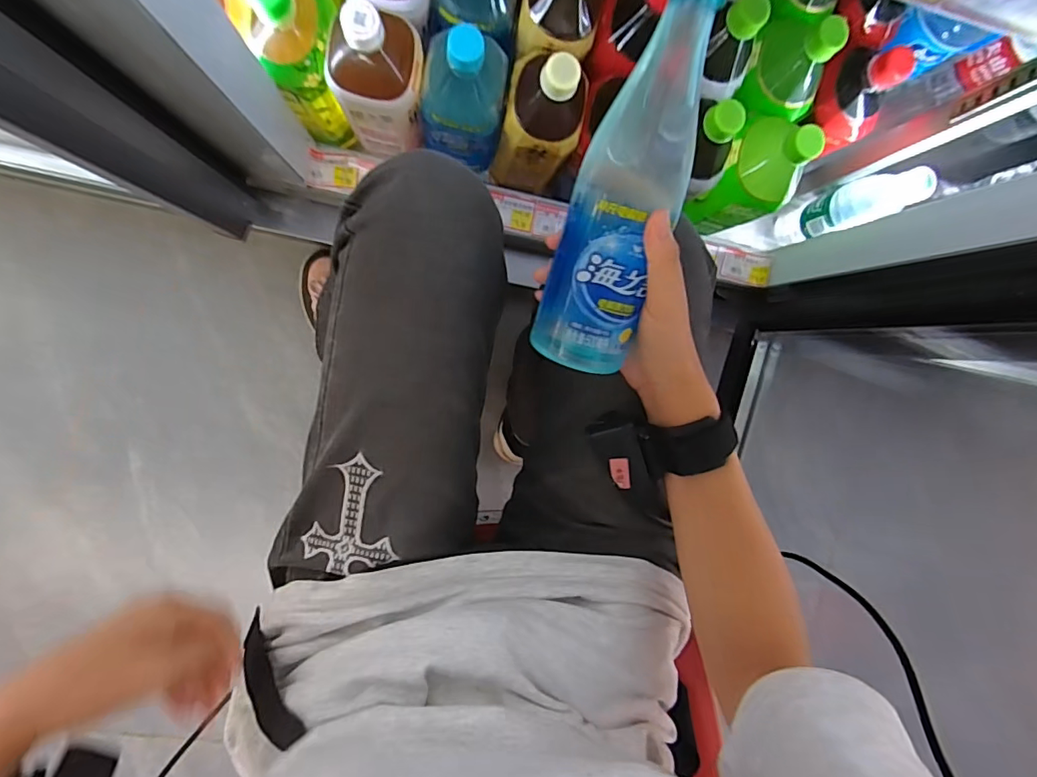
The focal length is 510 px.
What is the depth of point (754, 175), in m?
0.519
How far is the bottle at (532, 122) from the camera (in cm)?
52.1
